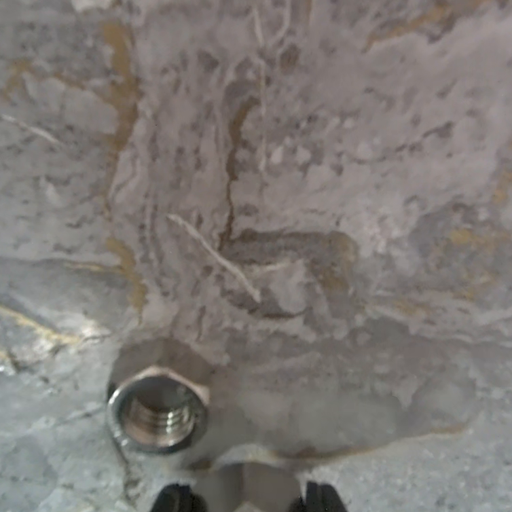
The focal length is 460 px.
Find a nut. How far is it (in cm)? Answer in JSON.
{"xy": [157, 392], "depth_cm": 9.1}
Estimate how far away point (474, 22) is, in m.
0.071
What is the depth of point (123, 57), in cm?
7.0
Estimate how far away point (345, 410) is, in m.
0.101
